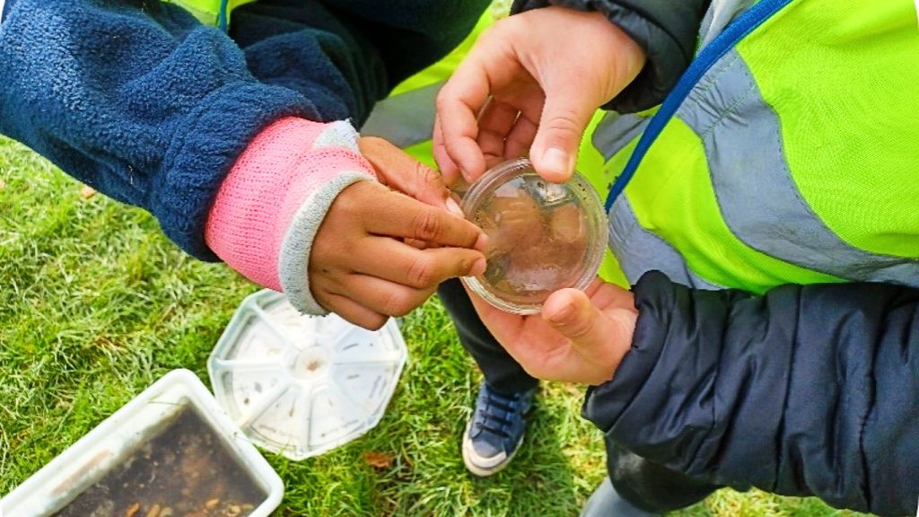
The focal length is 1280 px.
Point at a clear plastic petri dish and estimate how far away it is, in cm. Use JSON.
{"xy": [534, 235], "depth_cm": 83.9}
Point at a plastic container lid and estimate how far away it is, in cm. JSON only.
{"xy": [303, 376], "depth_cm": 118.2}
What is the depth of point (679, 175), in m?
0.810
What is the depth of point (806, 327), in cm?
77.1
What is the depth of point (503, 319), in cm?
83.3
